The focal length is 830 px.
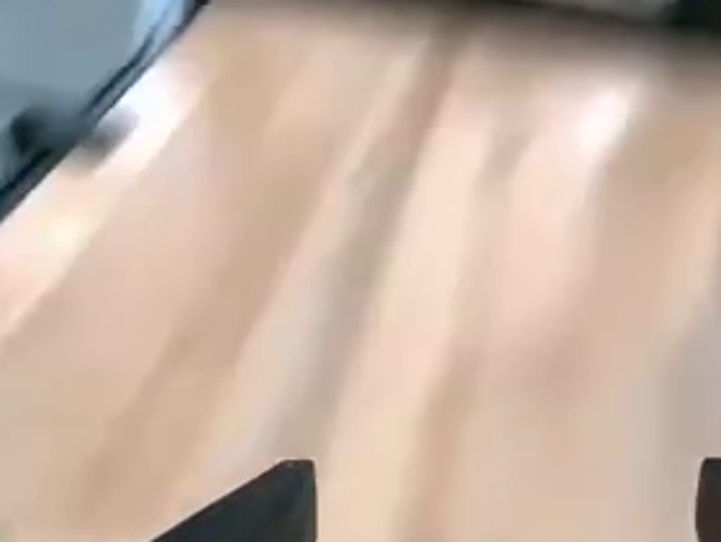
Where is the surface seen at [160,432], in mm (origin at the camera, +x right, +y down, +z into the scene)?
(-75, 61, 314)

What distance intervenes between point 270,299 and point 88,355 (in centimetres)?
8.1

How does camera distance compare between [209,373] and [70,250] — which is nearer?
[209,373]

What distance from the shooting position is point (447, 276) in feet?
1.304

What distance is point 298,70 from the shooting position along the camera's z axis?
550 millimetres

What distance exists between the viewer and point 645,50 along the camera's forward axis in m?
0.617

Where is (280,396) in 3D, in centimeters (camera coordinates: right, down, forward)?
(-3.1, 5.1, 33.1)

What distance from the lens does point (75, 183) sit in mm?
436

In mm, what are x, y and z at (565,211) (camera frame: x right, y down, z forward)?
(111, -31, 447)

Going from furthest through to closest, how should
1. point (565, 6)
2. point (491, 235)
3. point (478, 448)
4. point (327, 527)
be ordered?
1. point (565, 6)
2. point (491, 235)
3. point (478, 448)
4. point (327, 527)

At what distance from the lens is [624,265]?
414mm

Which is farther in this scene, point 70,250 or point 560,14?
point 560,14

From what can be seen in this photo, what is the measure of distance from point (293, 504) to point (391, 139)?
0.414m

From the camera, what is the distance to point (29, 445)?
0.307 metres

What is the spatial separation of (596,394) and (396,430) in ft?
0.291

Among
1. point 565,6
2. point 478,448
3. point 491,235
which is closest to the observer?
point 478,448

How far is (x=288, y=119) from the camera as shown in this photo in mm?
501

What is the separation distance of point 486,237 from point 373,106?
0.138 m

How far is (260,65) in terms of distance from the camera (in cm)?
55.0

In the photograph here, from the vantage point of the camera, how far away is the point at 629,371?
0.354 meters

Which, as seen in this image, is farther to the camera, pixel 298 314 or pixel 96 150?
pixel 96 150

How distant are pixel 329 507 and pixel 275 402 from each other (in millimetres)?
55

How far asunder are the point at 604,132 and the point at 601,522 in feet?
0.968
